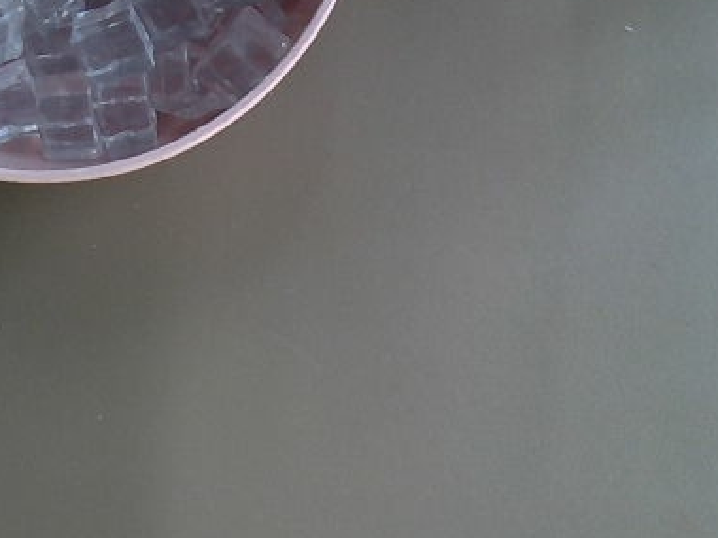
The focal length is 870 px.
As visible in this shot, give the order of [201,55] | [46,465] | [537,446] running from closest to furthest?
[201,55], [46,465], [537,446]

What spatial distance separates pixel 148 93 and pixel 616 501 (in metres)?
0.248

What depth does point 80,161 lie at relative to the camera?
0.300 m

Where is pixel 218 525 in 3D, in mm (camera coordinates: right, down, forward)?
(-58, 106, 351)

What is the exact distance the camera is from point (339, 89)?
1.198 feet

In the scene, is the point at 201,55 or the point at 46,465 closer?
the point at 201,55

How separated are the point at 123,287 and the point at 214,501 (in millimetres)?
96

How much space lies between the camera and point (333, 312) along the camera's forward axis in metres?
0.360

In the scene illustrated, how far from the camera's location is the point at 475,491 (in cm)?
36.3

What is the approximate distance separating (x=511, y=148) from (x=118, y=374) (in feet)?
0.613

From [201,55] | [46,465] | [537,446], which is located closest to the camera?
[201,55]

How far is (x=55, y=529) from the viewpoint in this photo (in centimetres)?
34.3

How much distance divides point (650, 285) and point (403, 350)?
0.346 ft

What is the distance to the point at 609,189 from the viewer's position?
1.231 feet

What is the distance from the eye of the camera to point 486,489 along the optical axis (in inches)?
14.31

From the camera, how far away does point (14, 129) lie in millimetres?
302

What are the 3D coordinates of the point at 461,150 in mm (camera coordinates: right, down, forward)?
(42, -49, 369)

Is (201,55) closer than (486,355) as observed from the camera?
Yes

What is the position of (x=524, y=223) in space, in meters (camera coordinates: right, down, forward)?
(0.067, -0.018, 0.371)

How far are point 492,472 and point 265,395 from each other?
0.099 m

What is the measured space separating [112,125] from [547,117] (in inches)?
7.02

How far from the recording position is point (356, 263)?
0.362 meters

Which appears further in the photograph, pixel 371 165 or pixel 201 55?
pixel 371 165
